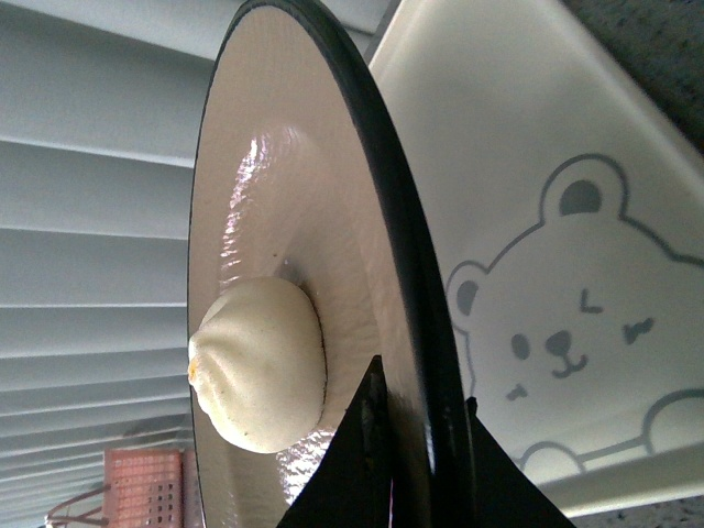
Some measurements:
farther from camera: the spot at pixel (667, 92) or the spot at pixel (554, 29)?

The spot at pixel (554, 29)

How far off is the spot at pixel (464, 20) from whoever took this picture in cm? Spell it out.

Twenty-one centimetres

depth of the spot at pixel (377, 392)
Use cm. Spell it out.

Eight centimetres

